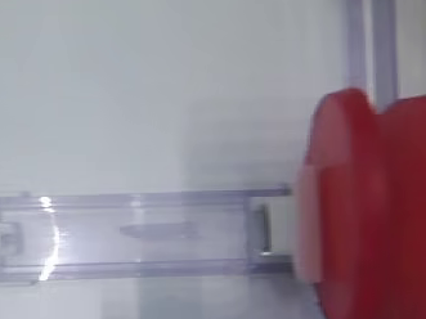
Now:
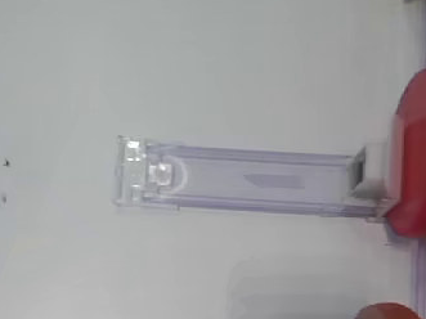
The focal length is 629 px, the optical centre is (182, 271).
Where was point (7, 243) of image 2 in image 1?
out of view
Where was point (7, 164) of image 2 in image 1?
out of view
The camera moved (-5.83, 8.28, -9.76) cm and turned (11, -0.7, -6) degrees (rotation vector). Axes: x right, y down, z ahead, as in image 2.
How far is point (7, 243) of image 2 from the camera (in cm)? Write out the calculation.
Match in image 1: out of view, so can't triangulate
Depth ≈ 34.9 cm
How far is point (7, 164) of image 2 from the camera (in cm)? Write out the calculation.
Match in image 1: out of view, so can't triangulate
Depth ≈ 35.4 cm
